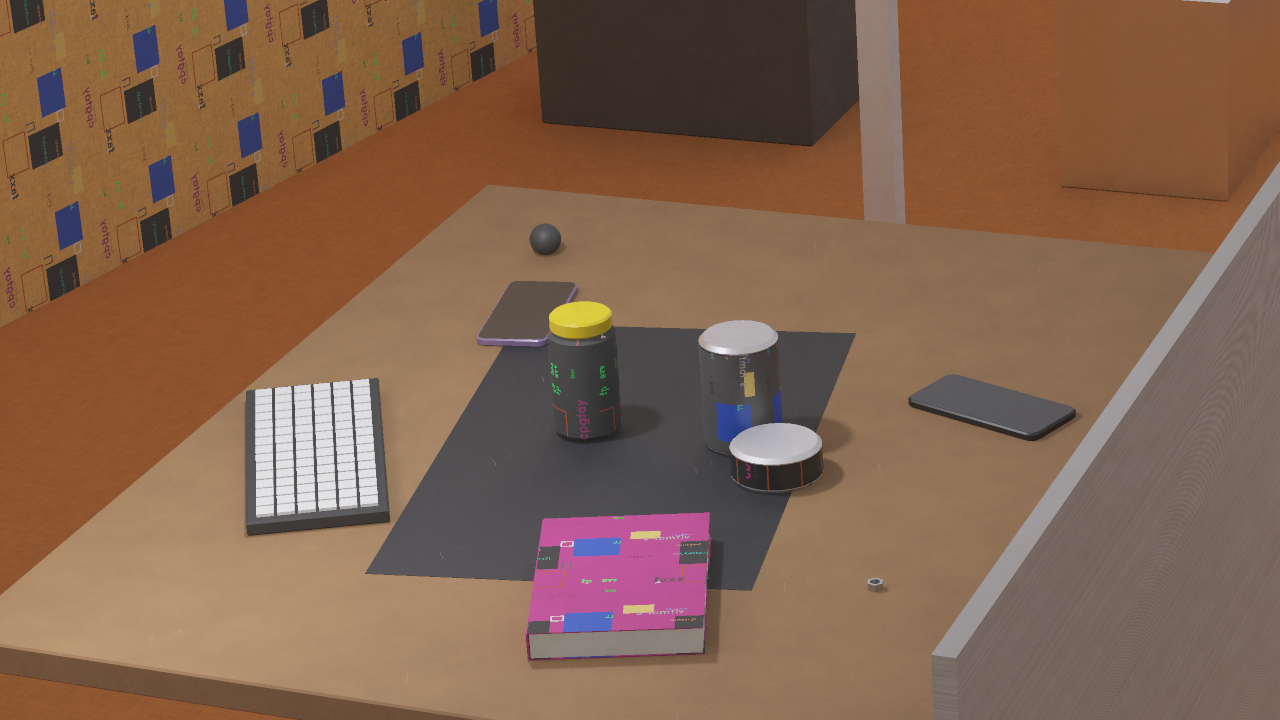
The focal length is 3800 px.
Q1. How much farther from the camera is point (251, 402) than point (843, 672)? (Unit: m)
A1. about 0.55 metres

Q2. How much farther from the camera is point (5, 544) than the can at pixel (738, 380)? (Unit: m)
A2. about 2.03 metres

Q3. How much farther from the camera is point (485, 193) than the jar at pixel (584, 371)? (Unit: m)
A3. about 0.65 metres

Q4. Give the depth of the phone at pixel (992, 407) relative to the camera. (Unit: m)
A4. about 3.59 metres

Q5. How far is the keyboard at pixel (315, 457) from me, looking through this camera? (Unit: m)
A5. about 3.56 metres

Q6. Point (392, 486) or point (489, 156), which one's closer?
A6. point (392, 486)

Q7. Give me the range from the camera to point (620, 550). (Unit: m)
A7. about 3.32 metres

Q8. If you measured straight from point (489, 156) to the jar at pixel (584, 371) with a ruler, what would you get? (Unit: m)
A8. about 3.36 metres

